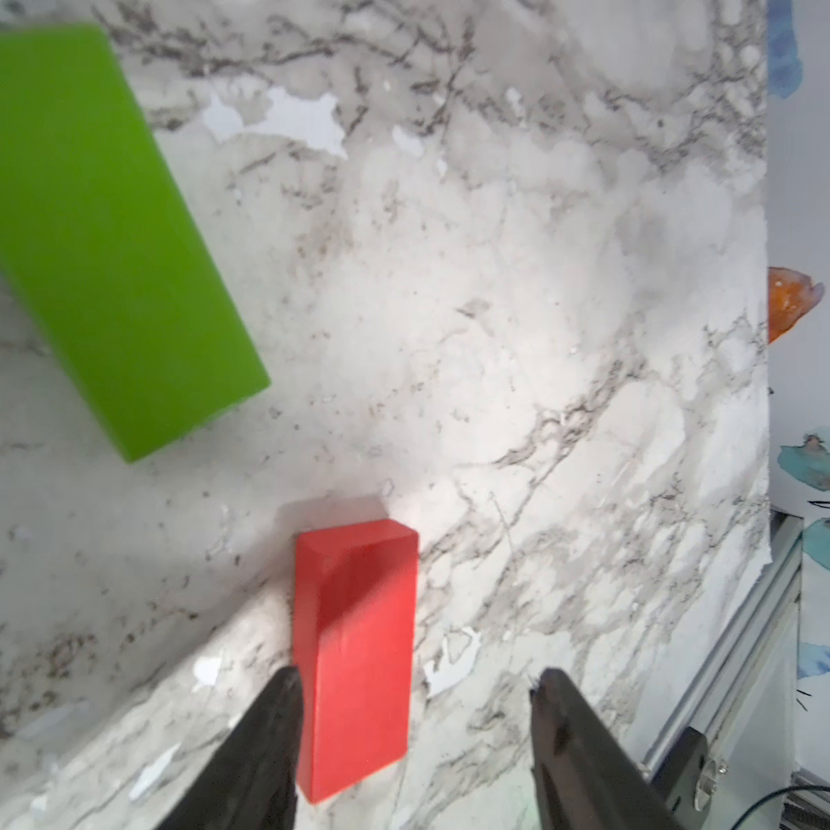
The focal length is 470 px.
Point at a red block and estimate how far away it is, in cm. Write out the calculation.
Position in the image: (356, 563)
Edges: (294, 659), (411, 662)
Apparent size = sqrt((411 - 294)^2 + (662 - 659)^2) = 117 px
True size ≈ 3.1 cm
Depth = focal length * true size / apparent size = 470 * 3.1 / 117 = 12.5 cm
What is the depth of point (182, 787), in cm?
11.3
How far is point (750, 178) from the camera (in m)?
0.281
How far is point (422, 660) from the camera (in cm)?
15.8
